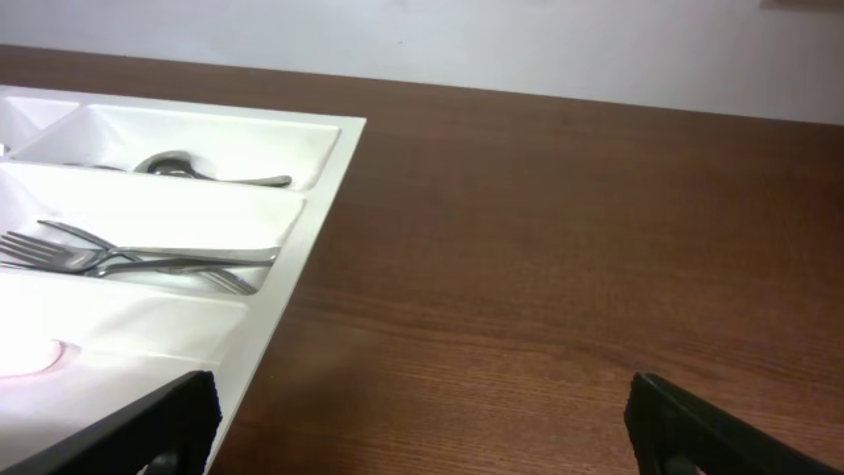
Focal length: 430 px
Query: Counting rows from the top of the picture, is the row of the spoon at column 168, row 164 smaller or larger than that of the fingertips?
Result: The row number is smaller for the spoon at column 168, row 164.
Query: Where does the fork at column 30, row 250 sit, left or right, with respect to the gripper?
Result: Looks like left.
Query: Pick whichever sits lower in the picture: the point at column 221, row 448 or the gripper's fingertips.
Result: The point at column 221, row 448 is lower in the picture.
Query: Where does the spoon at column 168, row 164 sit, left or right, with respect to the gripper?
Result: Looks like left.
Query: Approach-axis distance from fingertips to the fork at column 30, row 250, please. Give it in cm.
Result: Something like 20.4 cm.
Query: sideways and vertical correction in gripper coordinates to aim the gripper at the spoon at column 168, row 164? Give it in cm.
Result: Move the gripper 23.2 cm to the left and 3.1 cm down.
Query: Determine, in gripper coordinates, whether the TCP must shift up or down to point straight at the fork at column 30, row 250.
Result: To aim directly at the fork at column 30, row 250, the end effector must shift, in its own frame, down.
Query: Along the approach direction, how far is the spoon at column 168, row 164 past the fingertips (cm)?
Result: 30.9 cm from the fingertips.
